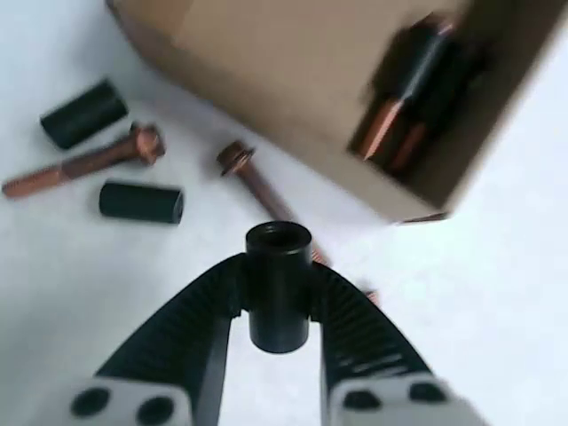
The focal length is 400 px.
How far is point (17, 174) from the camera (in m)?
0.19
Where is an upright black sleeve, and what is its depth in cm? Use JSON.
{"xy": [278, 262], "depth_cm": 11.7}
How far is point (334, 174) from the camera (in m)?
0.18
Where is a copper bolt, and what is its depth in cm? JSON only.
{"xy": [254, 182], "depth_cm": 18.3}
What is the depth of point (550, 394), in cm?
20.2
